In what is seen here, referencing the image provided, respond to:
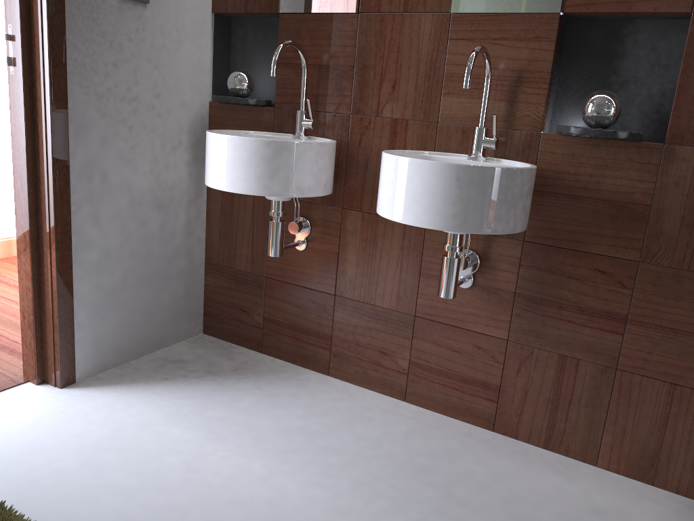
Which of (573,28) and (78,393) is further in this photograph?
(78,393)

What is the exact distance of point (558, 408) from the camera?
1823mm

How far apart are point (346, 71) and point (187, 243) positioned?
915mm

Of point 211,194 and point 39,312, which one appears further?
point 211,194

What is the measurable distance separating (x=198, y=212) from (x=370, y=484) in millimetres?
1277

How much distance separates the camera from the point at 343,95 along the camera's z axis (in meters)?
2.01

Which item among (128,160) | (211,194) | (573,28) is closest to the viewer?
(573,28)

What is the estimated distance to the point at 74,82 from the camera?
181 centimetres

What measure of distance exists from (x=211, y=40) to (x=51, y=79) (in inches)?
27.1

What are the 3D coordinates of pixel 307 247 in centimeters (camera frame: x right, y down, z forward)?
(-14, -5, 219)

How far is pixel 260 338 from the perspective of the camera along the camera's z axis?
2384mm

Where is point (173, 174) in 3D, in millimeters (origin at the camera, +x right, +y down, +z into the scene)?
(-642, -320, 2227)

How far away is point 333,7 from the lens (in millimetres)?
1969

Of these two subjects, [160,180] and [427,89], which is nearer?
[427,89]

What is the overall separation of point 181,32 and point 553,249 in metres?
1.47

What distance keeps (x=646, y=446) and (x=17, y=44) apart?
2140 mm

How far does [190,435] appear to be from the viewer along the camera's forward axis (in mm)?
1775

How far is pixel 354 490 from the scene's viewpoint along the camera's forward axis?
1.59 m

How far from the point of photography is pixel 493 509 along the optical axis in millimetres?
1558

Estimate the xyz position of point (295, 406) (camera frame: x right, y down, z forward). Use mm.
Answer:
(-172, 486, 1999)

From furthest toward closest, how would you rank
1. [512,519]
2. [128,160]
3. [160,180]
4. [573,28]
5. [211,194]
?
[211,194], [160,180], [128,160], [573,28], [512,519]

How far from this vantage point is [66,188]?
6.09 feet

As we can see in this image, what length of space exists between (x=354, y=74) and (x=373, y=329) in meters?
0.87
